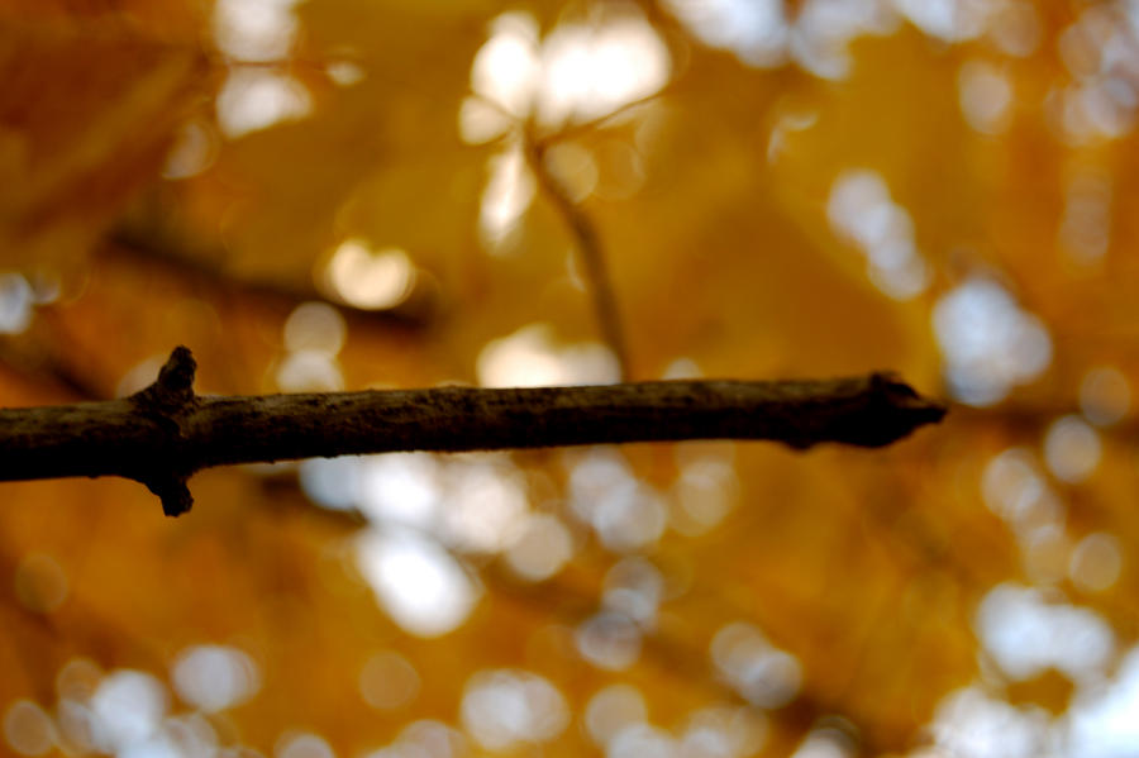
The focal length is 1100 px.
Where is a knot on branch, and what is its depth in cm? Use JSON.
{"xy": [168, 419], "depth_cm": 10.4}
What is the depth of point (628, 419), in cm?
11.2
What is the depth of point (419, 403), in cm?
10.7
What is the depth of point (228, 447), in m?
0.105
